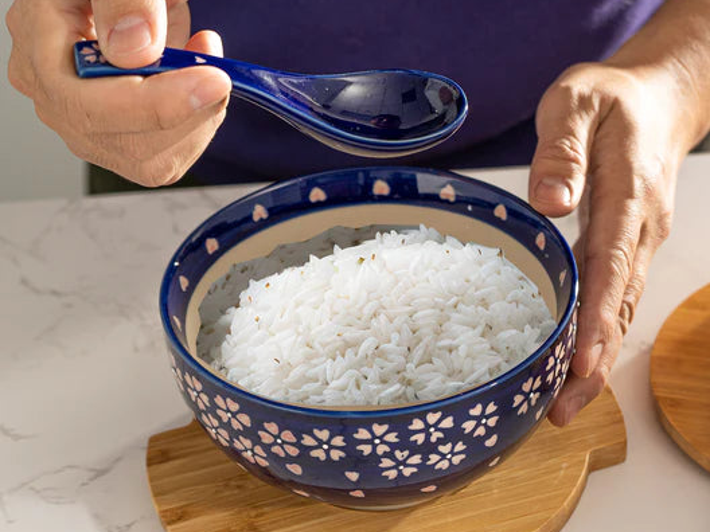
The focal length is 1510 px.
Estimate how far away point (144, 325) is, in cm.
73.5
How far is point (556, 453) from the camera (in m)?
0.632
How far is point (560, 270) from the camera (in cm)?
60.9
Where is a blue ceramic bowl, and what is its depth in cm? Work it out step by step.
Position in the image: (374, 433)
Edge pixels: (172, 360), (576, 320)
Size in the image = √((576 - 172)² + (360 - 320)²) = 406 px
Physical size ≈ 15.4 cm
Distance = focal length × physical size / size in the image = 1510 × 15.4 / 406 = 57.3 cm
